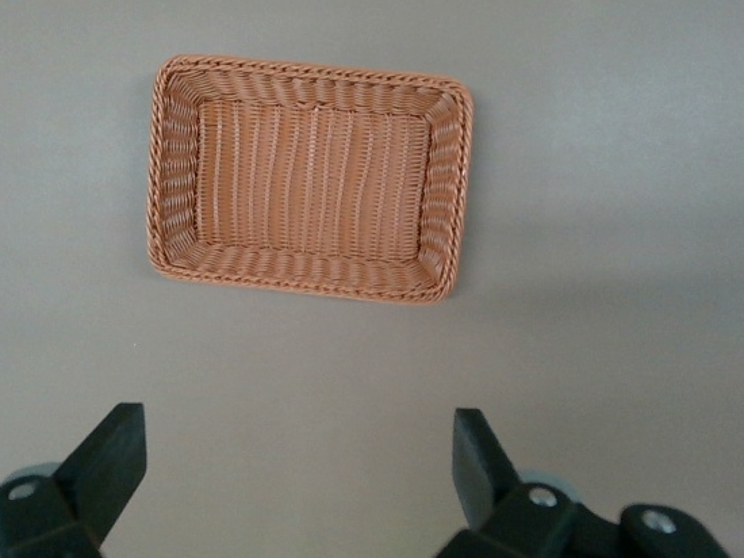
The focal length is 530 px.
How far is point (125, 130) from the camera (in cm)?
62.8
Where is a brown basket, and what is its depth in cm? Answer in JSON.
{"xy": [302, 69], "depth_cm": 55.2}
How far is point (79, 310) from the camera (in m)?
0.656
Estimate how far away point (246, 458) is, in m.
0.669
